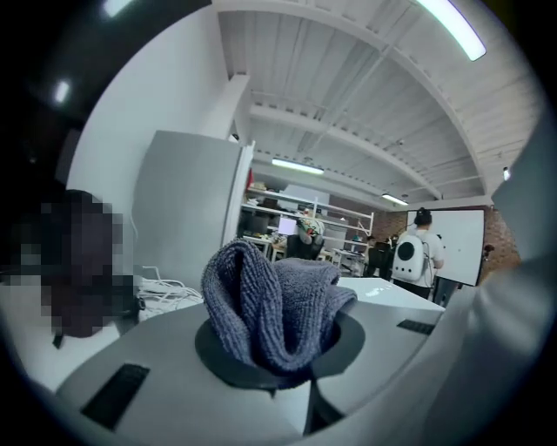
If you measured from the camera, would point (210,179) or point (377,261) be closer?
Point (210,179).
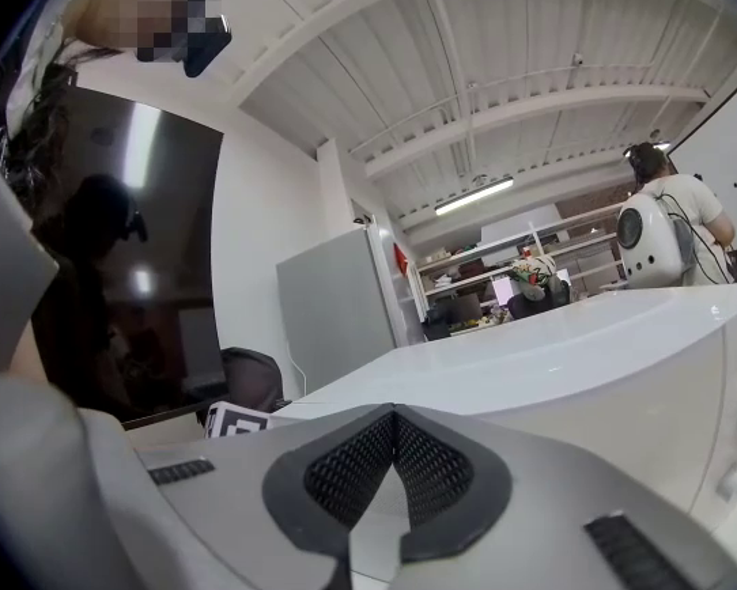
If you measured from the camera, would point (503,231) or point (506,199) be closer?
Point (506,199).
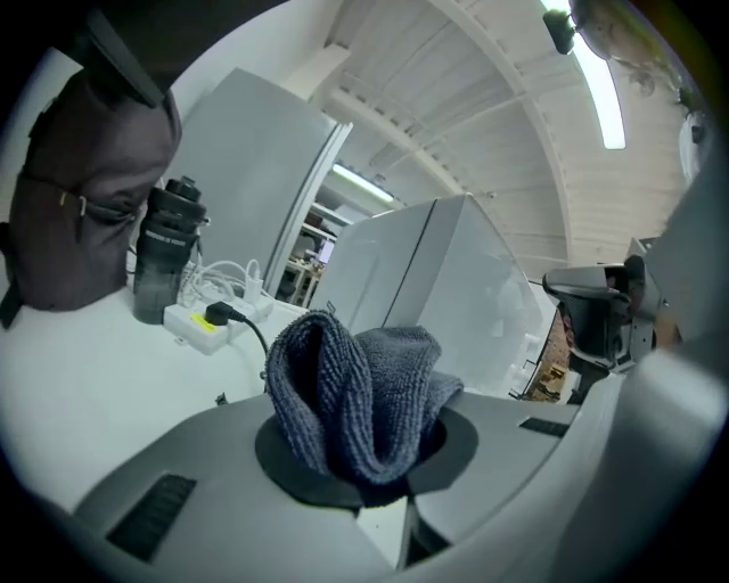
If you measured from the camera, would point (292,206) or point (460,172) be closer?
Point (292,206).
